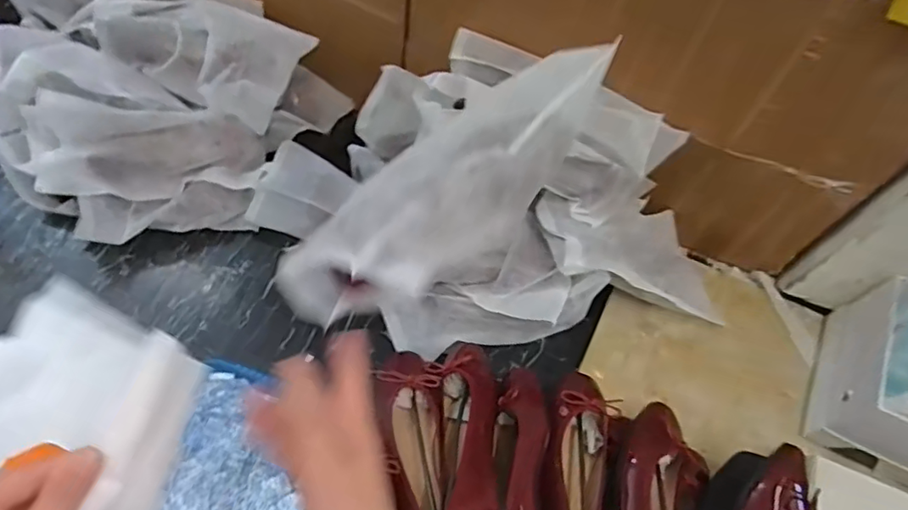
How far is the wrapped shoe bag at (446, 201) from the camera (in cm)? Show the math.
Edge pixels: (274, 279), (618, 45)
Physical span ≈ 33.8 cm
Span in pixels = √((618 − 274)² + (279 − 45)²) = 416 px
Focal length ≈ 560 px
Depth = focal length × physical span ÷ span in pixels = 560 × 33.8 ÷ 416 = 45.5 cm
